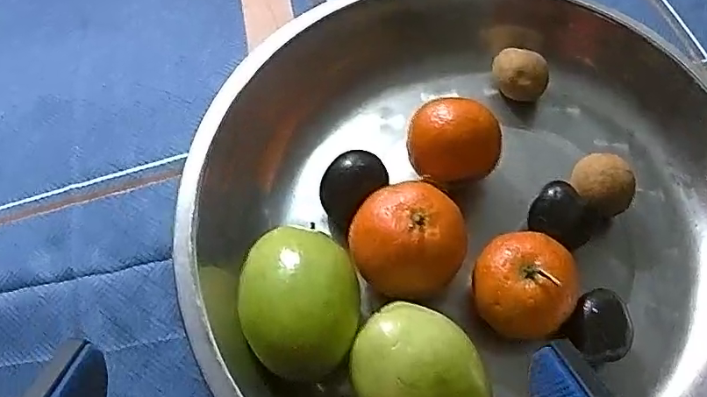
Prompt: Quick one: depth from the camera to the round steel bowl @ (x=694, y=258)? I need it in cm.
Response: About 17.9 centimeters

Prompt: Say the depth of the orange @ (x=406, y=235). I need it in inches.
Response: About 6.5 inches

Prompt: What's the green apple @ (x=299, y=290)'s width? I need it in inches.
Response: About 1.5 inches

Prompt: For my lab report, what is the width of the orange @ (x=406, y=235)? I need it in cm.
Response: About 3.8 centimeters

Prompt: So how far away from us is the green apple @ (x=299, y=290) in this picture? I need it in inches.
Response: About 6.2 inches

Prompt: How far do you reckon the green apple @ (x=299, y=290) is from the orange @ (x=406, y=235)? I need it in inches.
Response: About 1.5 inches

